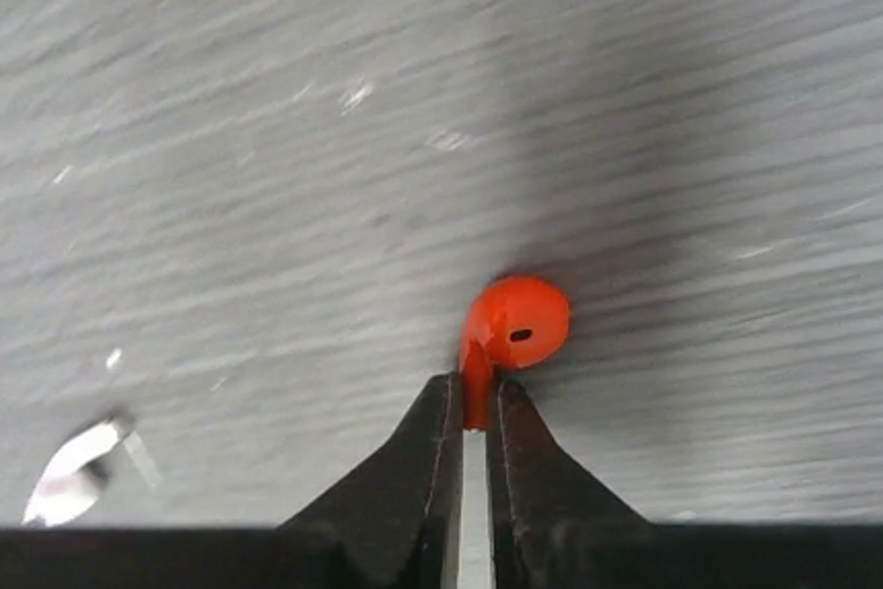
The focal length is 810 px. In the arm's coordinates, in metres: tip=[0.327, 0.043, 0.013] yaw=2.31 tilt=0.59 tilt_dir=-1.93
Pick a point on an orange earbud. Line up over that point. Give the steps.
Orange earbud: at (519, 320)
Going straight down, the gripper lands at: (481, 386)
Gap right in the picture ≈ 0.010 m
Gap up in the picture ≈ 0.018 m
Picture right, in the arm's axes = (cos(yaw), sin(yaw)) = (cos(2.31), sin(2.31)) = (-0.674, 0.739)
Picture up, in the arm's axes = (-sin(yaw), cos(yaw)) = (-0.739, -0.674)
Move = gap right × picture right + gap up × picture up = 0.010 × (-0.674, 0.739) + 0.018 × (-0.739, -0.674) = (-0.020, -0.005) m
Goal = tip + move = (0.327, 0.043) + (-0.020, -0.005) = (0.307, 0.038) m
Distance to move = √((-0.020)² + (-0.005)²) = 0.021 m
Lined up already (within 0.02 m)? 0.021 ≥ 0.02, so no
